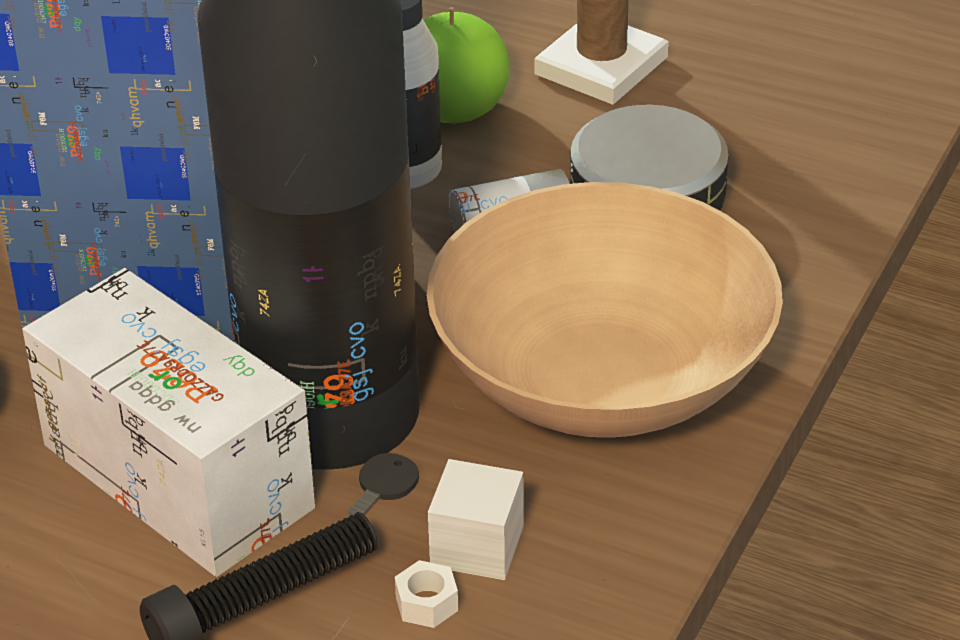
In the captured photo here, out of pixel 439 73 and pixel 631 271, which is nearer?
pixel 631 271

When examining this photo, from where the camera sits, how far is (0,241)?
1.256 meters

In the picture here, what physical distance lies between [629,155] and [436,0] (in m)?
0.238

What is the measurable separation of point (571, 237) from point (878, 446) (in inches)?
49.93

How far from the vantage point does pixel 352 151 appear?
3.286 feet

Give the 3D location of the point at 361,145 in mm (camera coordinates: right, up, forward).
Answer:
(-51, 75, 1003)

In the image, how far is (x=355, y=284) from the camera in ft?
3.439

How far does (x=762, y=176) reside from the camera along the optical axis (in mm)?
1289

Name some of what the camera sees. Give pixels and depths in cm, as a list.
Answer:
- bolt (255,581): 103.3 cm
- can (653,152): 124.9 cm

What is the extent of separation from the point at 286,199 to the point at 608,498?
0.715 feet

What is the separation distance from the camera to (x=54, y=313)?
109.0cm

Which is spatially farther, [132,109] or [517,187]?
[517,187]

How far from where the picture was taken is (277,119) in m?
0.985

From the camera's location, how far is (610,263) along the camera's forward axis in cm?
120.0

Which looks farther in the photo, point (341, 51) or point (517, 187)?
point (517, 187)

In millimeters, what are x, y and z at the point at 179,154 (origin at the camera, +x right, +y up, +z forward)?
(-144, 79, 1115)

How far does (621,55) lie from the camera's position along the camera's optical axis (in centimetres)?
135.4

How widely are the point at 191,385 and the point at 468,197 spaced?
234 mm
